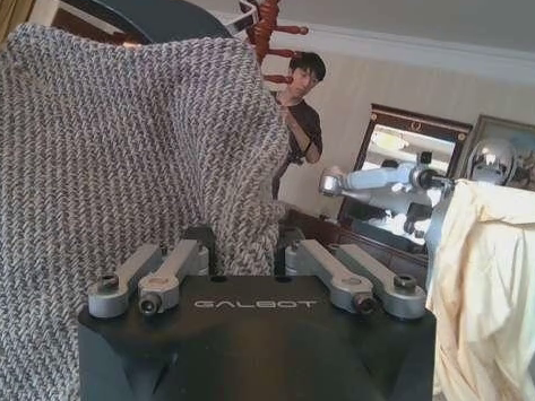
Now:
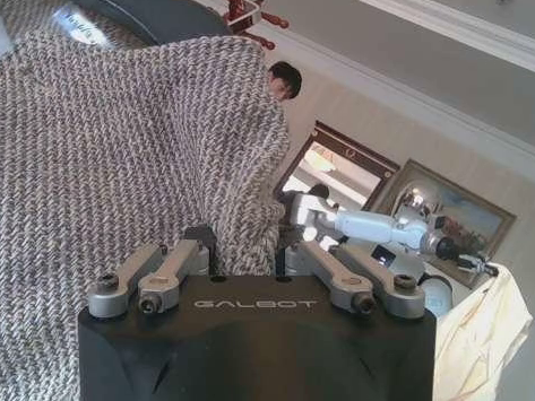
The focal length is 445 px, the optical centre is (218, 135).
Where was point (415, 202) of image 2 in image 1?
[488, 162]
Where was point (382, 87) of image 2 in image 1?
[429, 51]
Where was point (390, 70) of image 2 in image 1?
[432, 32]
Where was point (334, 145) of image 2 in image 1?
[397, 122]
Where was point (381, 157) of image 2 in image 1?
[450, 121]
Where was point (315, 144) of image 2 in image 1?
[377, 126]
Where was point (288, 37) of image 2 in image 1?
[320, 31]
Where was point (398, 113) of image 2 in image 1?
[454, 72]
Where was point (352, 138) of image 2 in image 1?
[414, 111]
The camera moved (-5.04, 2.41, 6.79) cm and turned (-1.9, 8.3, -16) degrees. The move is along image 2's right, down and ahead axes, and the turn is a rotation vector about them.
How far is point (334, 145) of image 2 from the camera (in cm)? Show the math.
Match in image 1: (397, 122)
Lens distortion: small
With the camera's turn undone = (397, 122) rotated by (1.9, -8.3, 16) degrees = (325, 147)
Shift in x = 325 - 334 = -9 px, too small to triangulate
Depth by eye ≈ 360.0 cm
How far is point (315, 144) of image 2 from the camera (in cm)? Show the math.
Match in image 1: (377, 126)
Lens distortion: small
With the camera's turn undone = (377, 126) rotated by (1.9, -8.3, 16) degrees = (307, 146)
Shift in x = 307 - 315 = -8 px, too small to triangulate
Depth by eye ≈ 364.7 cm
